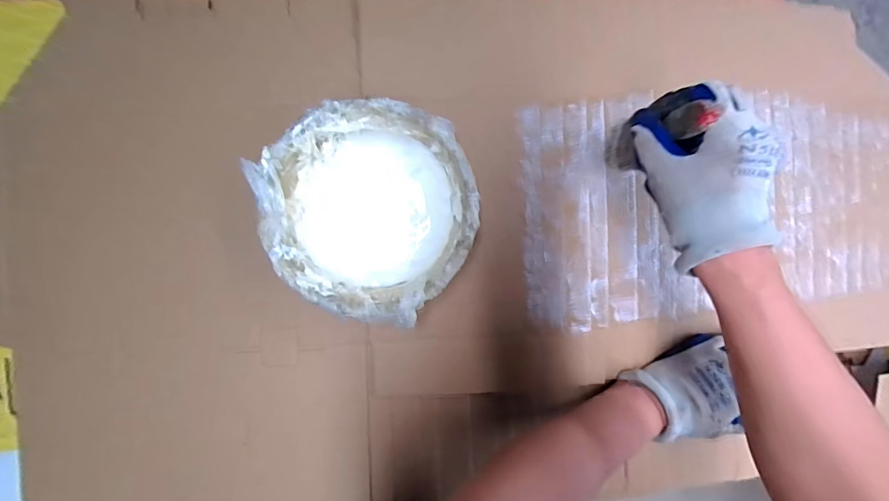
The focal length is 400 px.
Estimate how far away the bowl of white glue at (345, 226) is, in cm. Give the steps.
Edges: (257, 211), (479, 211)
True size ≈ 21.8 cm
Apparent size = 479 − 257 = 222 px
Distance = focal length × true size ÷ apparent size = 400 × 21.8 ÷ 222 = 39.3 cm
